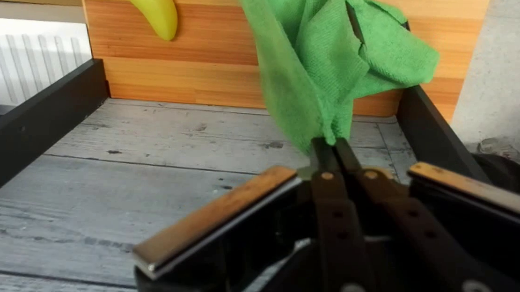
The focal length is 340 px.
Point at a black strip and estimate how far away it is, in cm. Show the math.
Position in the image: (25, 132)
Endpoints: (17, 107), (50, 146)
Span in the image = sqrt((50 - 17)**2 + (146 - 107)**2) = 51 px
Physical span ~ 4.4 cm
Distance from the camera = focal length * physical span / span in the image = 340 * 4.4 / 51 = 29.3 cm
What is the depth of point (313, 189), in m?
0.11
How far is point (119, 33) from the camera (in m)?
0.36
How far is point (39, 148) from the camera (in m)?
0.29
